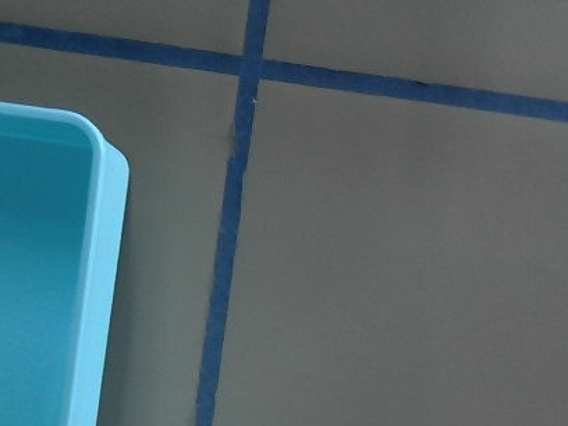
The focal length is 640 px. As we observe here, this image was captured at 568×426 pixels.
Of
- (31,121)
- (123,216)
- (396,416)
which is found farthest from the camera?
(396,416)

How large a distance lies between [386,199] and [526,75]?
9.8 centimetres

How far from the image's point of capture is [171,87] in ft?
1.097

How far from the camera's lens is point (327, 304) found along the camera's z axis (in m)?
0.345

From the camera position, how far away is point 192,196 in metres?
0.338

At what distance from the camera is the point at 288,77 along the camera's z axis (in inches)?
13.30

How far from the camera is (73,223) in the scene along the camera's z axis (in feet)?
1.087

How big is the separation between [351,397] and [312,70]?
0.176 m

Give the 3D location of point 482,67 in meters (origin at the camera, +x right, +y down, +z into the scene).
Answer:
(0.104, -0.076, 0.343)

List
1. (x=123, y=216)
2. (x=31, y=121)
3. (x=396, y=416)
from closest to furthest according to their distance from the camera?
(x=31, y=121) < (x=123, y=216) < (x=396, y=416)

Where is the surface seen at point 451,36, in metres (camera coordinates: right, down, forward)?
(0.088, -0.092, 0.342)

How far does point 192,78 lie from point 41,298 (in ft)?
0.458

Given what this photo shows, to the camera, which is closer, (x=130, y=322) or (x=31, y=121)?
(x=31, y=121)

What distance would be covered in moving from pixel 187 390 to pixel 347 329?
92 millimetres

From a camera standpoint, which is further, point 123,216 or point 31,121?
point 123,216

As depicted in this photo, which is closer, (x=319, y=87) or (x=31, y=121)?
(x=31, y=121)

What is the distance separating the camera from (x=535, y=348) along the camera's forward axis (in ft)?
1.155

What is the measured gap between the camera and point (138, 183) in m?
0.336

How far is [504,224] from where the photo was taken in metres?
0.348

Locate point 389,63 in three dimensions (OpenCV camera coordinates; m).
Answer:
(0.055, -0.078, 0.341)

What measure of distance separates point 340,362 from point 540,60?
192mm

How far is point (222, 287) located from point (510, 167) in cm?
16.6

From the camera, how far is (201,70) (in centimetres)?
33.5
